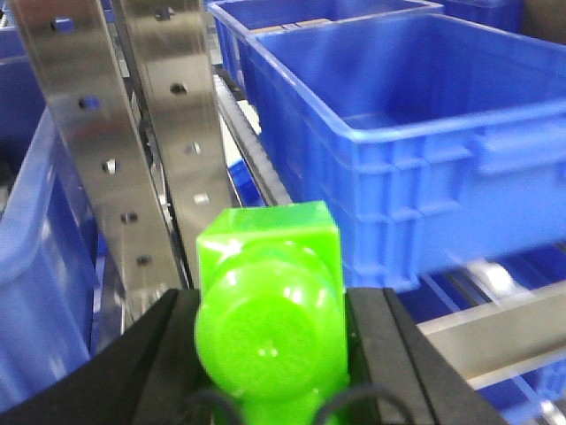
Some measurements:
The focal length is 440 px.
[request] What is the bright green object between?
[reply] It is between the dark fingers of the gripper.
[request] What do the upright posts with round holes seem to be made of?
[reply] They seem to be made of metal.
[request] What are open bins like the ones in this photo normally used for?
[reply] Storing and sorting items
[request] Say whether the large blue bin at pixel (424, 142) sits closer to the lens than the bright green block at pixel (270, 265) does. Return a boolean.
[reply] false
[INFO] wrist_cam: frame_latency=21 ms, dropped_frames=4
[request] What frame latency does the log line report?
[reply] The log line reports a frame latency of 21 ms.
